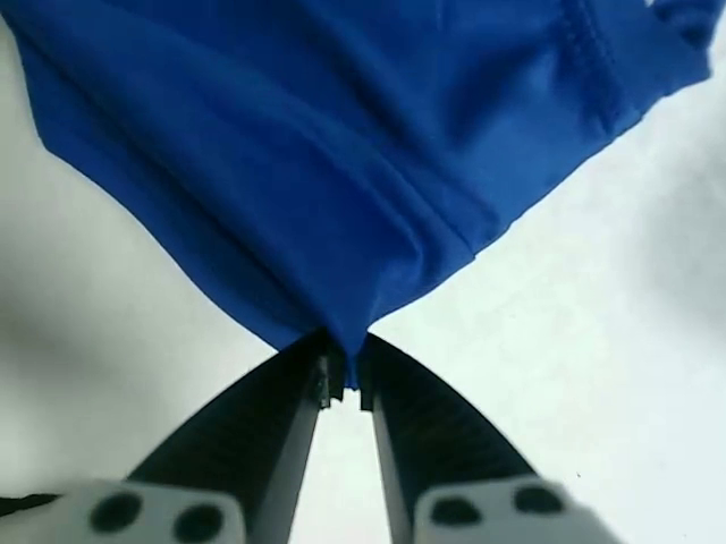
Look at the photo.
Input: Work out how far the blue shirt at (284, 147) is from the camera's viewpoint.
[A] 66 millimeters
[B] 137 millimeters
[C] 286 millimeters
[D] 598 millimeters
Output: B
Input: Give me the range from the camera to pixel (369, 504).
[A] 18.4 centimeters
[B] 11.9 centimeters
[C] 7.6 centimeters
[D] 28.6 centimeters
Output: A
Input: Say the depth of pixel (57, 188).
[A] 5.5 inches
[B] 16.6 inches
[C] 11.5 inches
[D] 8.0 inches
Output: A
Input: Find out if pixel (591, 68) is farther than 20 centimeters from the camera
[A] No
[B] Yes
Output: A
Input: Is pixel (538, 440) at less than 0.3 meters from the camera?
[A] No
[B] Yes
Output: B
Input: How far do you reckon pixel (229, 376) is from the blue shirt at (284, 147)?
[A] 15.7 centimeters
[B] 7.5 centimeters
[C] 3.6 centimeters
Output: B
